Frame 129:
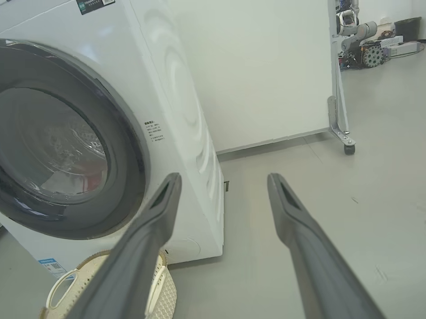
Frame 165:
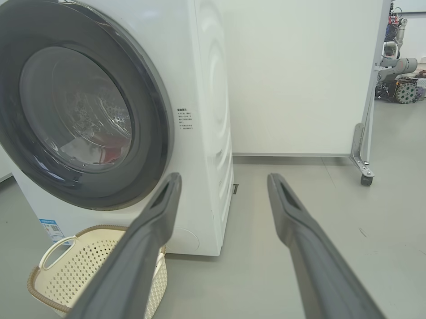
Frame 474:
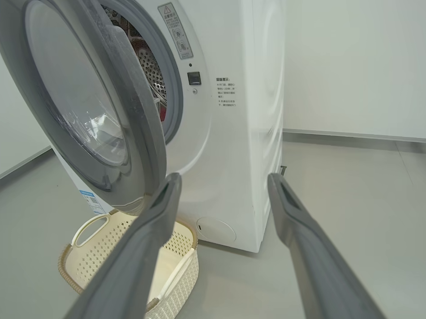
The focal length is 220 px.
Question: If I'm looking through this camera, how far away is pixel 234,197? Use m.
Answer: 0.474 m

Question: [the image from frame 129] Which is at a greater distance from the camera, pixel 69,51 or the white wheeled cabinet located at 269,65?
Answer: the white wheeled cabinet located at 269,65

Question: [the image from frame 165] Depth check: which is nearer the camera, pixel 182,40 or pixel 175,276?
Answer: pixel 182,40

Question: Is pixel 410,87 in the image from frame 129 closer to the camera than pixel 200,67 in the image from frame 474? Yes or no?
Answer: no

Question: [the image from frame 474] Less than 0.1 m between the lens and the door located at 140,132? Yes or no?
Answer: no

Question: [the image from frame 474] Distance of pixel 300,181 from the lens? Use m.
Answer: 0.808 m

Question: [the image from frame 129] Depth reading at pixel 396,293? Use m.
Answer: 0.447 m

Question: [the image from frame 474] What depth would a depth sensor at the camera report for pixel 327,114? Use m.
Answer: 0.883 m

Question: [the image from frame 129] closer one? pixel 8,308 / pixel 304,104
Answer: pixel 8,308

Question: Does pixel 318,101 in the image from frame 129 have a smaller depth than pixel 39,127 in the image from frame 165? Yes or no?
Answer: no

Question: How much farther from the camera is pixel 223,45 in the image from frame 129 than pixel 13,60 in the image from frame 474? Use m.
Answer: 0.459 m

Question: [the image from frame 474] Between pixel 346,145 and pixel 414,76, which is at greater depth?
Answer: pixel 346,145

